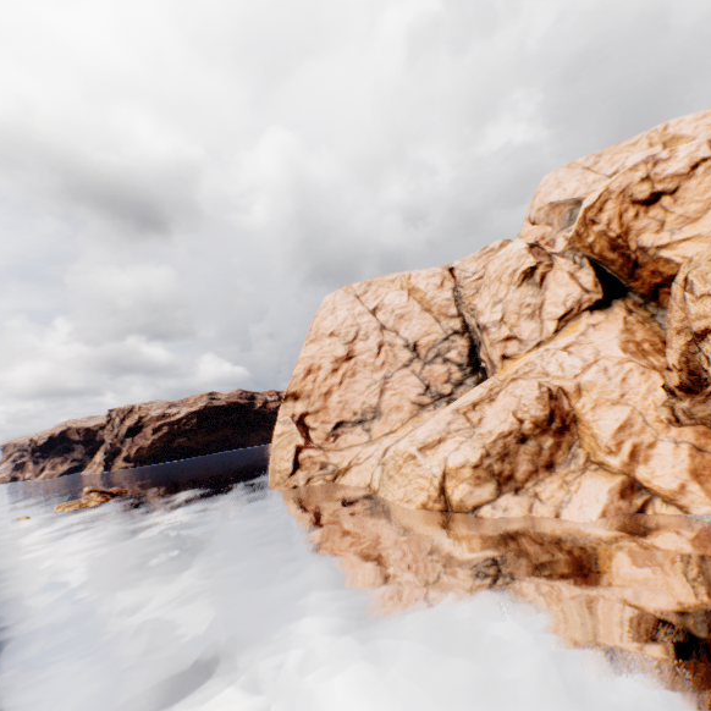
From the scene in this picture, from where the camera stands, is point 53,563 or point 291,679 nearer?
point 291,679

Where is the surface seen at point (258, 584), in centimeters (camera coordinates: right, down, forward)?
(-522, 1230, 2038)

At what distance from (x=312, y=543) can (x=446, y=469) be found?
10.9m

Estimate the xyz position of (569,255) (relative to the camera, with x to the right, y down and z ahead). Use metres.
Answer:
(21.03, -9.71, 39.44)

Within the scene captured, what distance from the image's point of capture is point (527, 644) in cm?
1313

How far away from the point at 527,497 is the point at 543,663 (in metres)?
14.7

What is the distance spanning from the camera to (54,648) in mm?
16953

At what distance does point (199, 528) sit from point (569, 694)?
2968cm

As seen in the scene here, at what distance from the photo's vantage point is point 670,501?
72.9 feet

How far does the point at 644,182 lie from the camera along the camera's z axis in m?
34.3

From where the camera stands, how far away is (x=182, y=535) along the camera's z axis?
1231 inches

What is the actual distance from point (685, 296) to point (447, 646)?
76.6ft

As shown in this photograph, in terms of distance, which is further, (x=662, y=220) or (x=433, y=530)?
(x=662, y=220)

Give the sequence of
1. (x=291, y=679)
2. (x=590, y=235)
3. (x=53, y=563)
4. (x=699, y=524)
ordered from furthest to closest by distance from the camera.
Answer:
(x=590, y=235) > (x=53, y=563) > (x=699, y=524) > (x=291, y=679)

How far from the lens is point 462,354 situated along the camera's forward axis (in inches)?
2042

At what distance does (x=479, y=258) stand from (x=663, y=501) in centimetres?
3899

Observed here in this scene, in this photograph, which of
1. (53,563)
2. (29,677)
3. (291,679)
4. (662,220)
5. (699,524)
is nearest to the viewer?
(291,679)

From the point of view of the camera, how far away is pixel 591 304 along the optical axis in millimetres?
35235

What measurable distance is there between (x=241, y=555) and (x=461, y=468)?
1624 cm

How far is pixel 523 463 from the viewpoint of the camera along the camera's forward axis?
26859 mm

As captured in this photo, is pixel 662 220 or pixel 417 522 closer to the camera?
pixel 417 522

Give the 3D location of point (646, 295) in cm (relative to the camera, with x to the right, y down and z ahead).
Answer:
(2569, -527, 3550)

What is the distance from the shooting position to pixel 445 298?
54758mm
